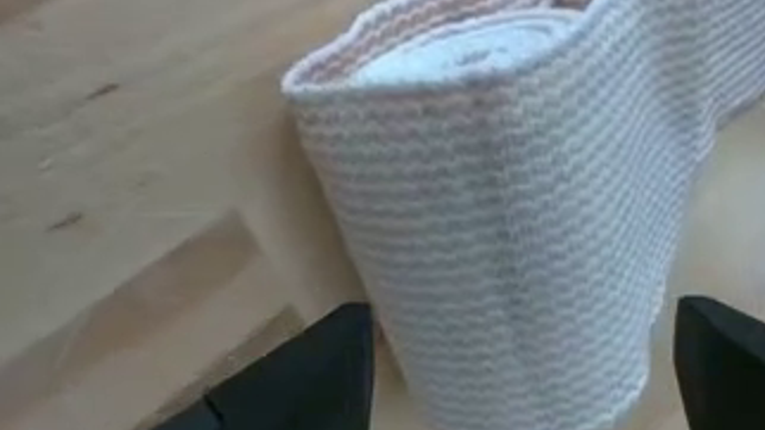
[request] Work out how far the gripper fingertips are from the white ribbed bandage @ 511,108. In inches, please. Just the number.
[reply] 1.4
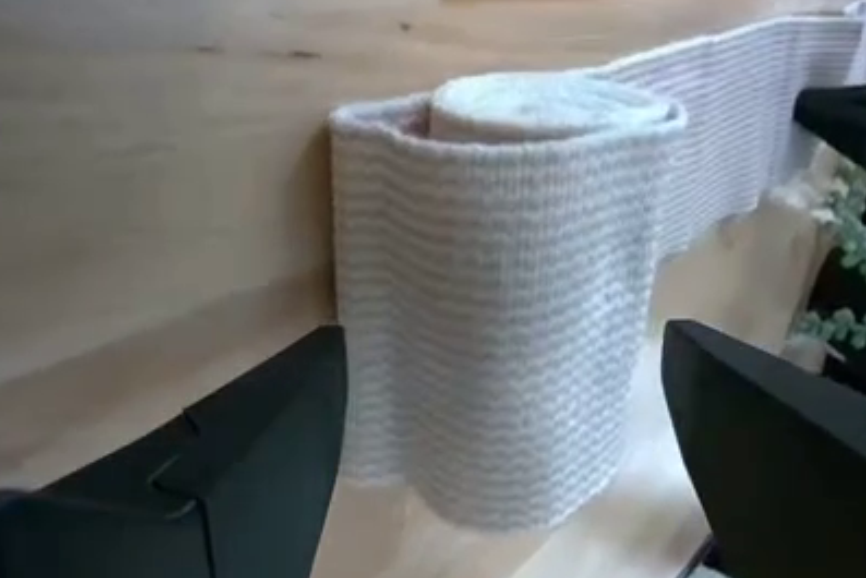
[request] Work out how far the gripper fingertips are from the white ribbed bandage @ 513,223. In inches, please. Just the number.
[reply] 0.8
